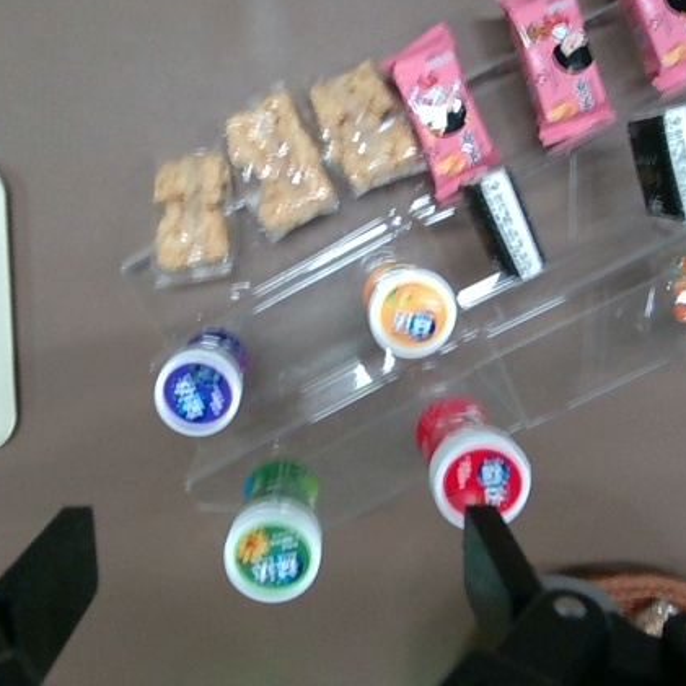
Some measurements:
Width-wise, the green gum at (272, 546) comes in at 5.3 cm.
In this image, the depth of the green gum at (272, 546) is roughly 35.5 cm.
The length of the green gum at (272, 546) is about 9.0 cm.
